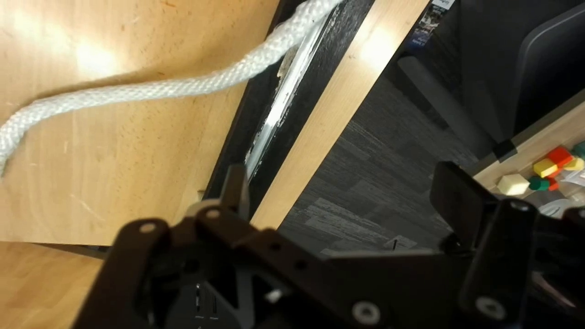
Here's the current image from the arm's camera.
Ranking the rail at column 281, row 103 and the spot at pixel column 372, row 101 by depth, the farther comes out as the spot at pixel column 372, row 101.
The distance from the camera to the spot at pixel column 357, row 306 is 2.7 inches.
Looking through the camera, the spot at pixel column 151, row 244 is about 3.7 inches away.
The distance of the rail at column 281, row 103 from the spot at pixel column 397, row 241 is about 101.2 inches.
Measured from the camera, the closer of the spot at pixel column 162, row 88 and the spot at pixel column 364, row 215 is the spot at pixel column 162, row 88.
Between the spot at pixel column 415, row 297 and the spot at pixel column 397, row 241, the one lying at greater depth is the spot at pixel column 397, row 241.
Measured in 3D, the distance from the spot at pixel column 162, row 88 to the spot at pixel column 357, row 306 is 11.9 inches.
